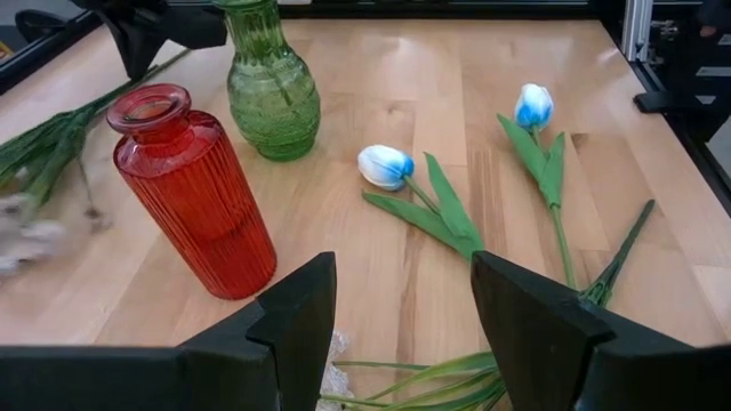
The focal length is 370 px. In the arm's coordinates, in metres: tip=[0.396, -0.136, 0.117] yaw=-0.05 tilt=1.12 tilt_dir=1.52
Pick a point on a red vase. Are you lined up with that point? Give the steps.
Red vase: pixel (195, 200)
Where the gripper would land if lowered vertically: (390, 397)
Gap right in the image: about -0.094 m
Gap up in the image: about 0.065 m
Image right, in the arm's axes = (cos(yaw), sin(yaw)) = (cos(-0.05), sin(-0.05)) = (0.999, -0.050)
Image up, in the arm's axes = (-sin(yaw), cos(yaw)) = (0.050, 0.999)
Move = gap right * image right + gap up * image up = -0.094 * (0.999, -0.050) + 0.065 * (0.050, 0.999) = (-0.091, 0.070) m
Target = tip + move = (0.396, -0.136) + (-0.091, 0.070) = (0.305, -0.066) m
Length of the move = sqrt((-0.091)^2 + 0.070^2) = 0.115 m
Lined up (within 0.02 m)? 0.115 >= 0.02, so no
